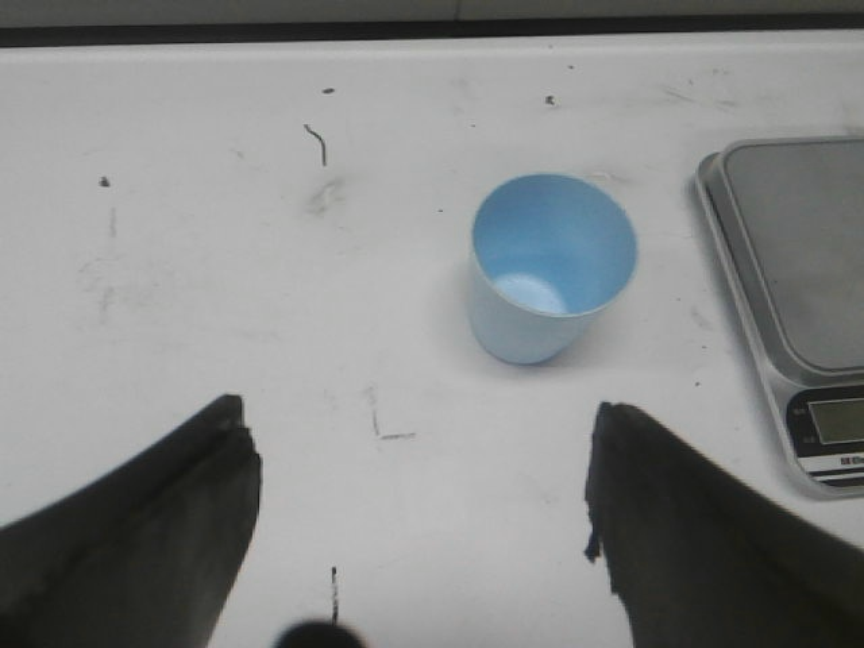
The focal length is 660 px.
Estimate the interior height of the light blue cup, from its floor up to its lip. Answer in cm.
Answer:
7.6 cm
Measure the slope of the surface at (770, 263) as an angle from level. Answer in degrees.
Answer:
4°
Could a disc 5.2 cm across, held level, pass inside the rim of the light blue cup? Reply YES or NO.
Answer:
YES
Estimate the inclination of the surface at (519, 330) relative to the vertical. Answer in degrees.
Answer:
8°
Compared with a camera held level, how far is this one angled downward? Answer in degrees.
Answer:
65°
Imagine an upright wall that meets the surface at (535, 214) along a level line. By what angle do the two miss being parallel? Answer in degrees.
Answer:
9°
